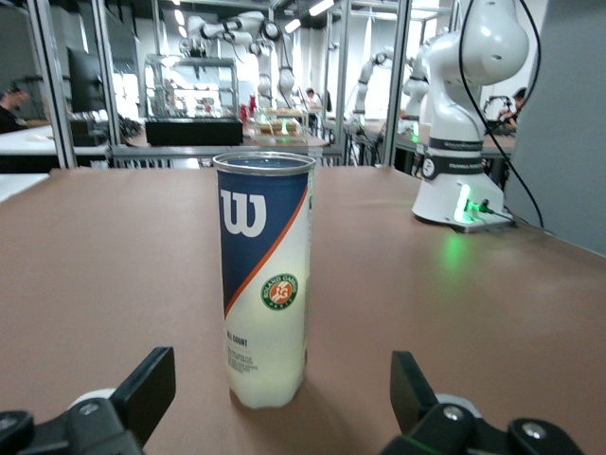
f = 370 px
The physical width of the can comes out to 7 centimetres.
